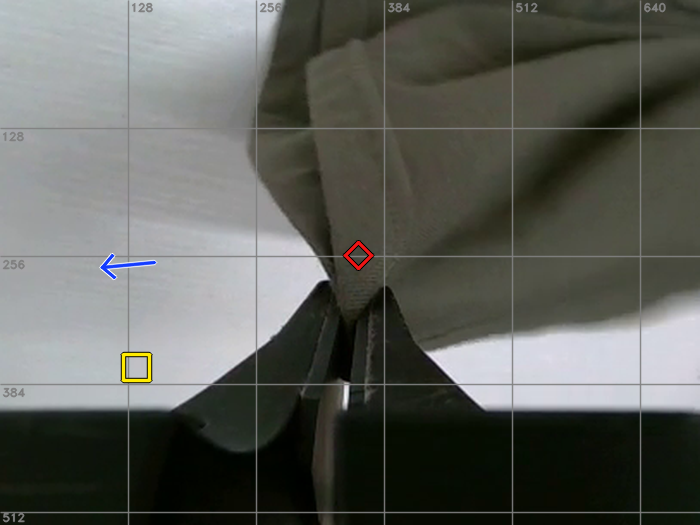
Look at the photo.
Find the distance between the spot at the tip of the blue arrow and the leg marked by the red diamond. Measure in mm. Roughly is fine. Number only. 181
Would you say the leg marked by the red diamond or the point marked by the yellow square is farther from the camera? point marked by the yellow square
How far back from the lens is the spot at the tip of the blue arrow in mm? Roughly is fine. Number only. 297
